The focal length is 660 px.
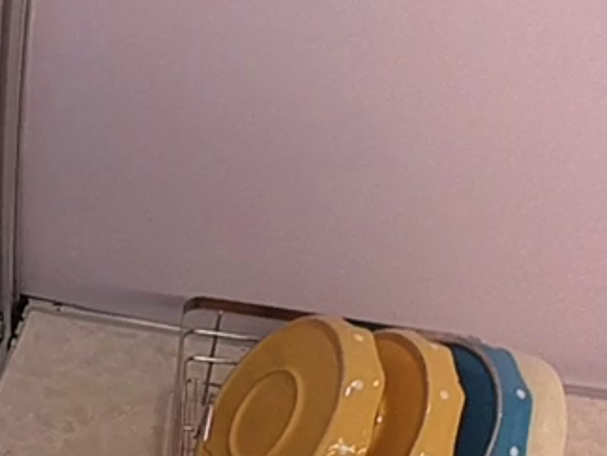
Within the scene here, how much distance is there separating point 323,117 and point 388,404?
0.907 ft

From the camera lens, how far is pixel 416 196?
666mm

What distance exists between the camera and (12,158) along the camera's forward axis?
560 mm

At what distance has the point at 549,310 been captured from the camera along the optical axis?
76.1 cm

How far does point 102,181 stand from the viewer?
0.63 m

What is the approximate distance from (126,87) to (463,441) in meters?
0.41

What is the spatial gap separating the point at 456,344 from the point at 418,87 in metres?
0.24

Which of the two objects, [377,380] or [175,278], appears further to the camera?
[175,278]

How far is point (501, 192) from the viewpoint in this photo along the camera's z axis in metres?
0.67

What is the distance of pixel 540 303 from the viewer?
753mm

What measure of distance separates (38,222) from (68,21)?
21.3 centimetres

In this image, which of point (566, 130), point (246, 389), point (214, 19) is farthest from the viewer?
point (566, 130)

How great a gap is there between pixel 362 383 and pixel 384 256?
11.45 inches

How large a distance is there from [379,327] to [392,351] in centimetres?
23.2

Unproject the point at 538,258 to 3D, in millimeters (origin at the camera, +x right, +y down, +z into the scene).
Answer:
(266, 29, 719)

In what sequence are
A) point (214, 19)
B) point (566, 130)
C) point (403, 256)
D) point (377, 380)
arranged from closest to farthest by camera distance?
point (377, 380) → point (214, 19) → point (566, 130) → point (403, 256)

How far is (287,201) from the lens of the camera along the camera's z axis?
0.66 m

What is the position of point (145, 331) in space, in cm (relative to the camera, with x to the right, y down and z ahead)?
(-16.7, 10.9, 68.0)

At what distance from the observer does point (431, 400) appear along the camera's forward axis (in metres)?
0.43

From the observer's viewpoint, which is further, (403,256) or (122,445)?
(403,256)

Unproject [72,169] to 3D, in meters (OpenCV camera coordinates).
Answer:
(-0.223, -0.059, 0.615)

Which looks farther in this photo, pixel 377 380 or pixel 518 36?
pixel 518 36

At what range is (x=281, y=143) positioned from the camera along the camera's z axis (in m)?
0.62
